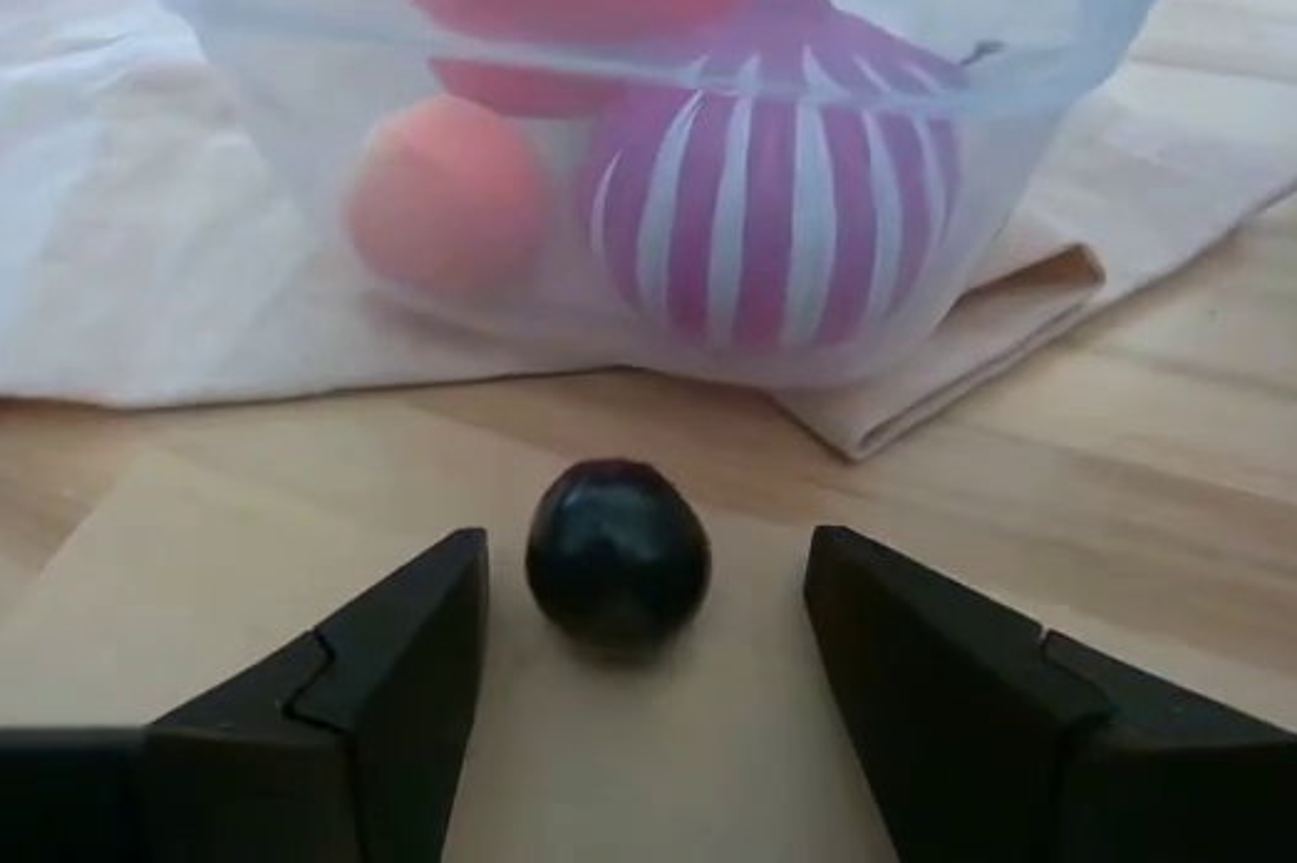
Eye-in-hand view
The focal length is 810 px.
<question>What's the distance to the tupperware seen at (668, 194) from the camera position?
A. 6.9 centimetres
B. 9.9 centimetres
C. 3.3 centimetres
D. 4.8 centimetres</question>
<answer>B.</answer>
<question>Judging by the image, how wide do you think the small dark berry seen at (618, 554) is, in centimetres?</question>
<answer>2.2 centimetres</answer>
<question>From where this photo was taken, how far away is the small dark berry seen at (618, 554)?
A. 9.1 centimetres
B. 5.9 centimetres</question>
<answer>A.</answer>
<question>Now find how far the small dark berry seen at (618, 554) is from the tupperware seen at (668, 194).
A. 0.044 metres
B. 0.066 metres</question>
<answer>A.</answer>
